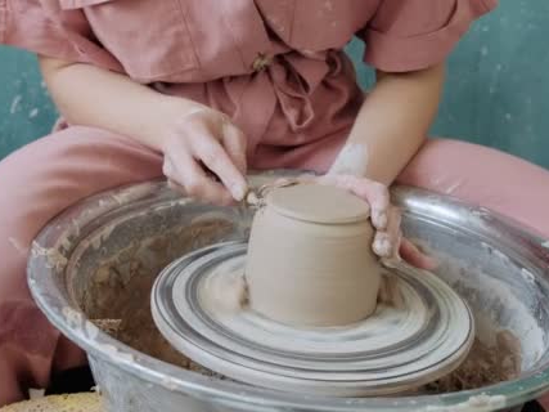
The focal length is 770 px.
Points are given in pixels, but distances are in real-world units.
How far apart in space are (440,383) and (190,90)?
1.69ft

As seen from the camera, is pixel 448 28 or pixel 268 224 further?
pixel 448 28

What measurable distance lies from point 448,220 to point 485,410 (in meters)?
0.43

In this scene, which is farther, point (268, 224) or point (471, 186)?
point (471, 186)

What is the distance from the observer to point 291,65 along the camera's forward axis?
1081 millimetres

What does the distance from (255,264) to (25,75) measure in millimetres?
939

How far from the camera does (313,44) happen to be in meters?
1.04

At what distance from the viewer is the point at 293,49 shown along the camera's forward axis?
1.06 meters

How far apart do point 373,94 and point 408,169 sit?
13 centimetres

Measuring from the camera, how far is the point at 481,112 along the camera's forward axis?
1.68 meters

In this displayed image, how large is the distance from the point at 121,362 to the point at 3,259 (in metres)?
0.28

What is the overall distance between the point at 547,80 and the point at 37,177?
1.17 metres

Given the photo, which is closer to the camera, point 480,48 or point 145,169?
point 145,169

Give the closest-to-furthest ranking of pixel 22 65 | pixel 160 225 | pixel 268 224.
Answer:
pixel 268 224 → pixel 160 225 → pixel 22 65

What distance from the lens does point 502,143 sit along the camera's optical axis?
1.71 meters

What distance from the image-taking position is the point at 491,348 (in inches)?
38.9

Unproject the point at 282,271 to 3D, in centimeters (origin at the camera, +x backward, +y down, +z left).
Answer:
(-78, 7, -1)

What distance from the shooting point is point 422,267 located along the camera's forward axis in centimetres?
93

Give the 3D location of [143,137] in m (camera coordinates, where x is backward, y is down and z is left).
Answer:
(-1.00, -0.09, 0.17)

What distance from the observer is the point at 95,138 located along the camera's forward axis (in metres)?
1.00

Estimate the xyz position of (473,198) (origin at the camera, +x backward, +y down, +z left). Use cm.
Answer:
(-104, -1, -27)

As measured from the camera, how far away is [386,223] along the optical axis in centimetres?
80

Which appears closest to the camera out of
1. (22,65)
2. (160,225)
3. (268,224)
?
(268,224)
